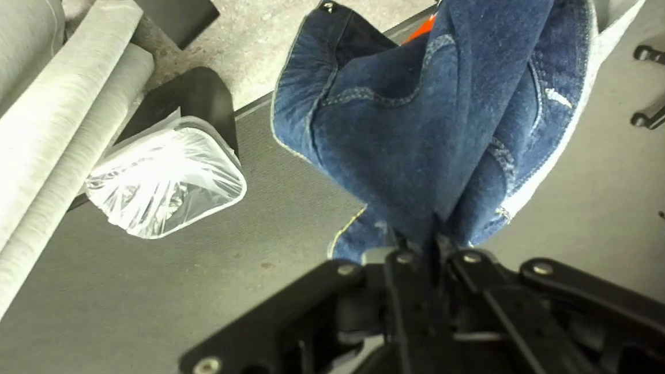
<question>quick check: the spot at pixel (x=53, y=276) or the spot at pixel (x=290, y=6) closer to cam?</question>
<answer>the spot at pixel (x=290, y=6)</answer>
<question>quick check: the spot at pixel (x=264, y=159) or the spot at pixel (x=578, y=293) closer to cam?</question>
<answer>the spot at pixel (x=578, y=293)</answer>
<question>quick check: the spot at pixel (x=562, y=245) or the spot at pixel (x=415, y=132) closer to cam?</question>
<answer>the spot at pixel (x=415, y=132)</answer>
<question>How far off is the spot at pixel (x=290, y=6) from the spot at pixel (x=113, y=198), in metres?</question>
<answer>0.81 m</answer>
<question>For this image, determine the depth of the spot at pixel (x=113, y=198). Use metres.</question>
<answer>1.18 m</answer>
